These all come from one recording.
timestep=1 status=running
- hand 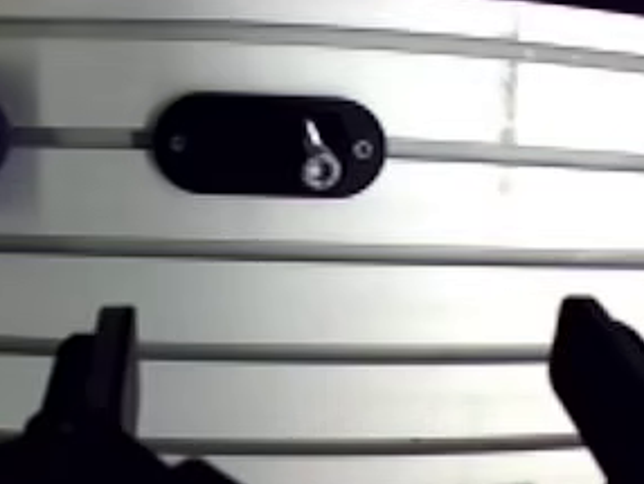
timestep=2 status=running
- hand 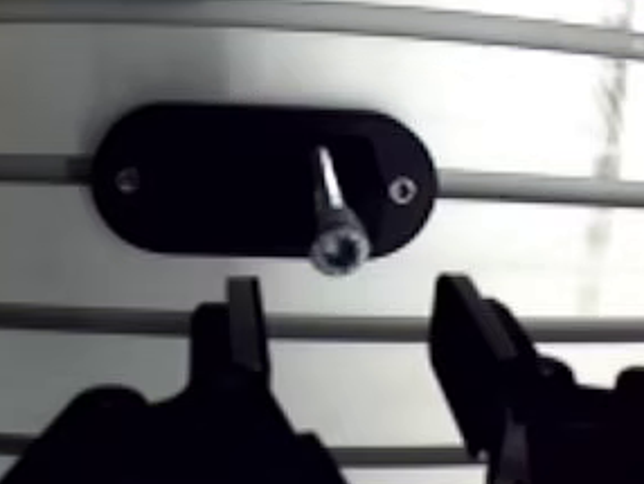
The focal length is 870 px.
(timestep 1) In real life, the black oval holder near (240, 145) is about 107 millimeters long.
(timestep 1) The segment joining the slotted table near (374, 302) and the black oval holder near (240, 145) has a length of 101 millimeters.
